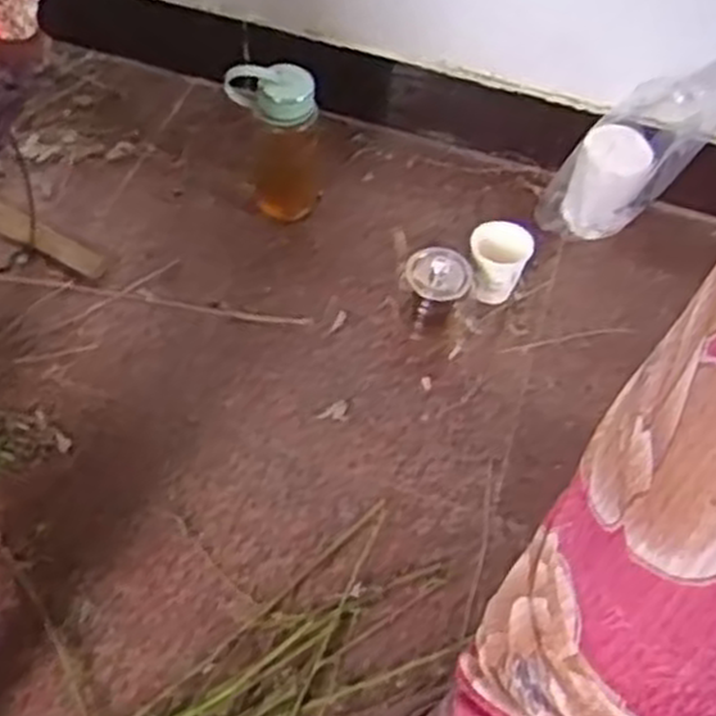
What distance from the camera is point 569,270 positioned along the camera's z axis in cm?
119.3

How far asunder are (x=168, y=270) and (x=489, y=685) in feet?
2.87

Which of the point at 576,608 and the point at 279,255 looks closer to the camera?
the point at 576,608

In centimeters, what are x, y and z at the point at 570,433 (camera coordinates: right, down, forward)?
(24.0, 8.5, 105.0)

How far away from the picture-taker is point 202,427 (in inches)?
41.23

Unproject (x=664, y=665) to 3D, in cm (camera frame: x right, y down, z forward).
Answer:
(9.8, 9.8, 29.7)

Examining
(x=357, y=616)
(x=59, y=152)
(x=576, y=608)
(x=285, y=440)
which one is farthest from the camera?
(x=59, y=152)

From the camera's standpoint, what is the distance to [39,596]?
0.91 metres

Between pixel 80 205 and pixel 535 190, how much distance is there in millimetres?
611

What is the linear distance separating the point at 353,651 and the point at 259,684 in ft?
0.30

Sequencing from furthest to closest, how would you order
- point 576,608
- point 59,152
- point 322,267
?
point 59,152
point 322,267
point 576,608

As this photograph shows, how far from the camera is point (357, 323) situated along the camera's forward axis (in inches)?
44.08

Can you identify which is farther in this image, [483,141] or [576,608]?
[483,141]

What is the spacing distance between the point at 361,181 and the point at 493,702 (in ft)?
3.24

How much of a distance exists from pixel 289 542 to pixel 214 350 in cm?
26.2

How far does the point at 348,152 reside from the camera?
130.3cm

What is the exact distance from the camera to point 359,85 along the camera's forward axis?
1.30m

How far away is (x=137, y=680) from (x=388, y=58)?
849 mm

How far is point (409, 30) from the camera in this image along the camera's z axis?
4.056 feet

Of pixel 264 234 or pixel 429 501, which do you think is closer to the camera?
pixel 429 501

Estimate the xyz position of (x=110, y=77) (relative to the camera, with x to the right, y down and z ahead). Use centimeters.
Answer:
(-36.8, -41.8, 139.1)

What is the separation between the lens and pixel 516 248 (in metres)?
1.12

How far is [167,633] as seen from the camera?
0.91m
